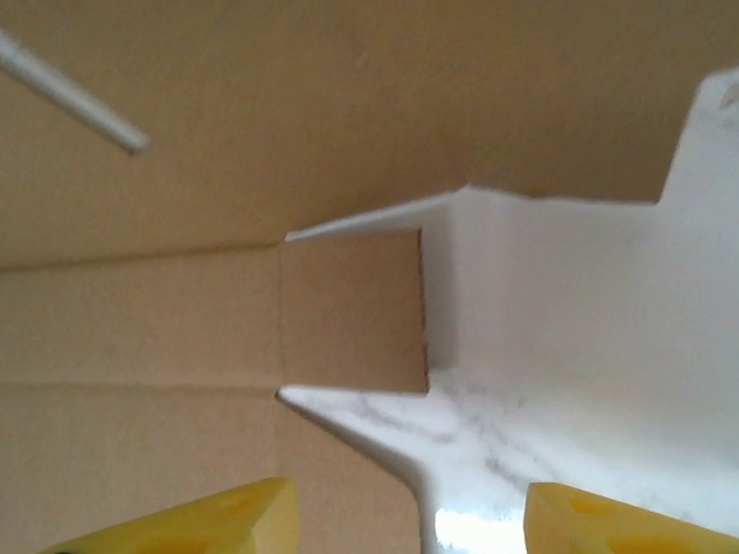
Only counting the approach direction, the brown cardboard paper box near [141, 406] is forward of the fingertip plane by 7.6 centimetres.
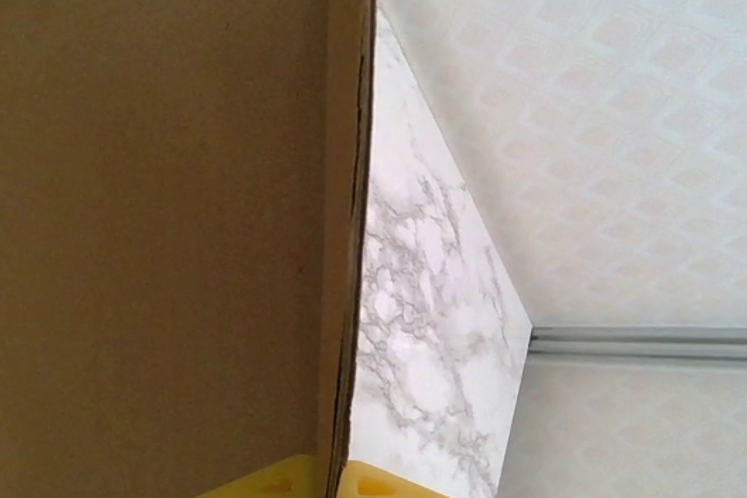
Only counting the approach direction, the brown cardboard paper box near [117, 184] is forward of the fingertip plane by 5.2 centimetres.
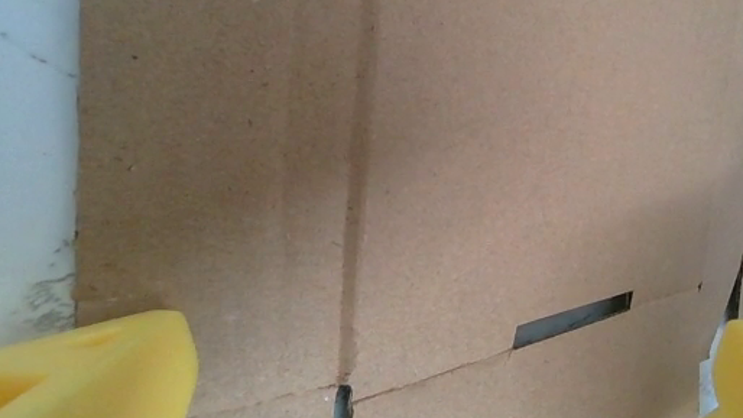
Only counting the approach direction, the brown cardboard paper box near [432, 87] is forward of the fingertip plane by 4.7 centimetres.
